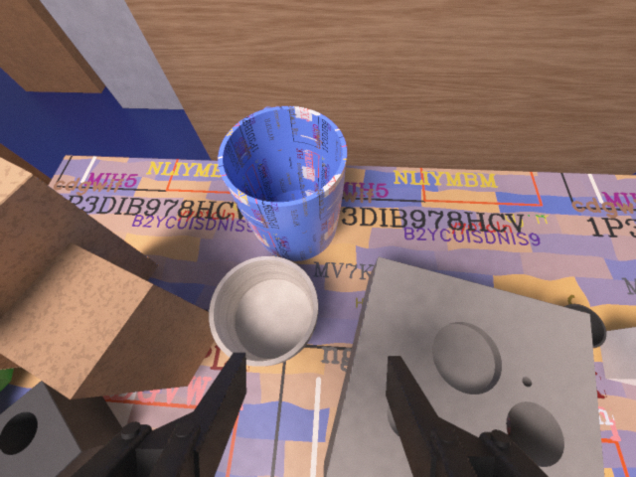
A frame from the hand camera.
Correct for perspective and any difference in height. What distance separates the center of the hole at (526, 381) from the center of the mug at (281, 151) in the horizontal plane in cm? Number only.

21.5

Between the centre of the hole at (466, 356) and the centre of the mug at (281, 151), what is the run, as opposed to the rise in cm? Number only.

18.0

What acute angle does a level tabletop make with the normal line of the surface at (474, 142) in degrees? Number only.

0

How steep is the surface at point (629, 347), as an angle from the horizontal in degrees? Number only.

90

